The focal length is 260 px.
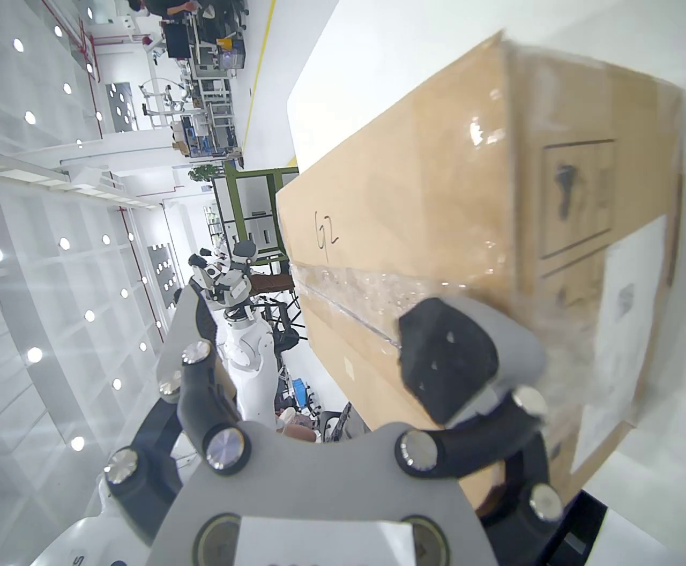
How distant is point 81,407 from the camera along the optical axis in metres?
3.688

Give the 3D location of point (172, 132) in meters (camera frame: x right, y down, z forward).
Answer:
(-3.229, -2.683, 4.749)

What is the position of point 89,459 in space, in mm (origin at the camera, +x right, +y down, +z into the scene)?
(-3857, 2897, 3498)

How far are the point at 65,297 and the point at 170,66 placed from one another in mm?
4841

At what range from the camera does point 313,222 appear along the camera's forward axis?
232mm

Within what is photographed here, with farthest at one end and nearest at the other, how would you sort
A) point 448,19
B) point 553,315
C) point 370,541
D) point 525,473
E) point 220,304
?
point 220,304 > point 448,19 > point 553,315 > point 525,473 > point 370,541

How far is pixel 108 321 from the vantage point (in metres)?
4.764

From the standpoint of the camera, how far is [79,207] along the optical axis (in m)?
4.821

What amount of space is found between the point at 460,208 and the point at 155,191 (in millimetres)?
7408

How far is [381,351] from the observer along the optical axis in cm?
17.8

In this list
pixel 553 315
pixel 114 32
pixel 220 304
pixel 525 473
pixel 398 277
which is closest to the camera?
pixel 525 473

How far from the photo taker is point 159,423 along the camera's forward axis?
0.231 ft

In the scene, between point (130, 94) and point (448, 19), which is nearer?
point (448, 19)

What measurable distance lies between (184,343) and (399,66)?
14.32 inches

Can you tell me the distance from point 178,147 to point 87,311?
138.11 inches

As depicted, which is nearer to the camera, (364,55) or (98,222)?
(364,55)

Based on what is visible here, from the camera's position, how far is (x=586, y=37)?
140 mm

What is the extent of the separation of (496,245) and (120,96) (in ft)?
25.998

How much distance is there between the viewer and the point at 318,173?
7.72 inches

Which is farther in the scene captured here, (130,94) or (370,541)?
(130,94)

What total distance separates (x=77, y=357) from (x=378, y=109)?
19.393ft

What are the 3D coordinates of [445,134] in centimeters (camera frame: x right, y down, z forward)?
(3.8, -4.9, 8.9)

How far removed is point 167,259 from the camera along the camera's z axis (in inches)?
237.53
